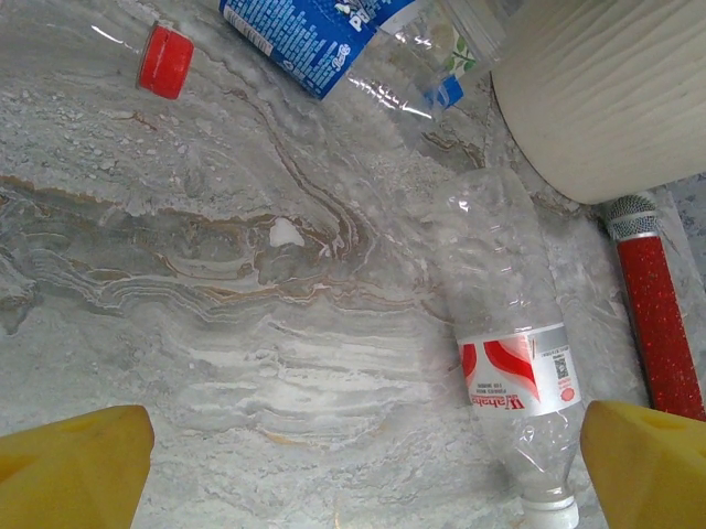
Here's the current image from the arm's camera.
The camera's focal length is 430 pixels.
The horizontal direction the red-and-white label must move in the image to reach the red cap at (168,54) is left.
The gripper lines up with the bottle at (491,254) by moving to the right.
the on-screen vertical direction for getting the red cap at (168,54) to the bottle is down
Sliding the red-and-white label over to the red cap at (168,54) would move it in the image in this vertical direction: up.
